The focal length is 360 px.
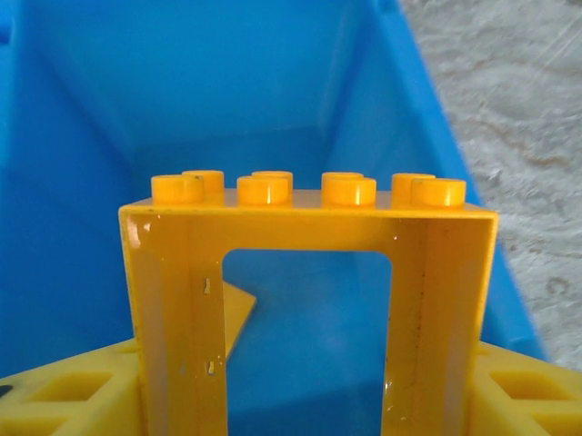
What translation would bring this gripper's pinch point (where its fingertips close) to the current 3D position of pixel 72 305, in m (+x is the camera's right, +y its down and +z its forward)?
(-0.083, -0.003, 0.037)

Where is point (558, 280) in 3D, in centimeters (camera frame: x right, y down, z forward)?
(16.6, 3.9, 22.2)

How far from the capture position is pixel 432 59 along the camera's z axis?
0.28 m

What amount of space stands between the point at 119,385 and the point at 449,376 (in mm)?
64

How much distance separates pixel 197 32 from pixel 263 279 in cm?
13.1

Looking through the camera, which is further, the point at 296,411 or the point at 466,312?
the point at 296,411

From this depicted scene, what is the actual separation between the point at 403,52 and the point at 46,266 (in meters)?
0.15

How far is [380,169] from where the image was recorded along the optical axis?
6.17 inches

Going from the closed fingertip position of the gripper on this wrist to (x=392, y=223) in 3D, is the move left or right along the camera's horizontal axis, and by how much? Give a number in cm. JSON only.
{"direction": "right", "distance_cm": 2.0}

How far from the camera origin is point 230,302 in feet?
0.64

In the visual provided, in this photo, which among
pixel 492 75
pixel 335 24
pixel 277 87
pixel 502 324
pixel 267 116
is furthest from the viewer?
pixel 492 75

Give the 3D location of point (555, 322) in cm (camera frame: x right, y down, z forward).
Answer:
(15.6, 6.2, 21.2)

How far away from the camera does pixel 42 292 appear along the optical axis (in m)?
0.11

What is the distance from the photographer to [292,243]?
79 mm

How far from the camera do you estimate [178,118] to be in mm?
209

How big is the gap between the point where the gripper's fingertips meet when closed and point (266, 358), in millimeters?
108

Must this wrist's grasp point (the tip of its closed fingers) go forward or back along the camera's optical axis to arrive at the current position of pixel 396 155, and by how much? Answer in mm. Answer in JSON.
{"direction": "forward", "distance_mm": 47}

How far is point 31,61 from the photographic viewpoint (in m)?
0.13

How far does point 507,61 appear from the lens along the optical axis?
28.8cm

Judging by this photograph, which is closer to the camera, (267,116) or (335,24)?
(335,24)

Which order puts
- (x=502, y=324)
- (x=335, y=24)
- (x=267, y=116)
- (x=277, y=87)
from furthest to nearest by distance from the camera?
(x=267, y=116) > (x=277, y=87) > (x=335, y=24) > (x=502, y=324)

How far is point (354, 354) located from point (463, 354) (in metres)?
0.14

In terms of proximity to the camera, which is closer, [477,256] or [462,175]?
[477,256]

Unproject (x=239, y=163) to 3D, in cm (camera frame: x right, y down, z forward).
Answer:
(-3.6, -3.6, 23.0)

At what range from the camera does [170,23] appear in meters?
0.15

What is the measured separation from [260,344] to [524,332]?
132 mm

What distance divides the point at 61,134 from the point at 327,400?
0.18 metres
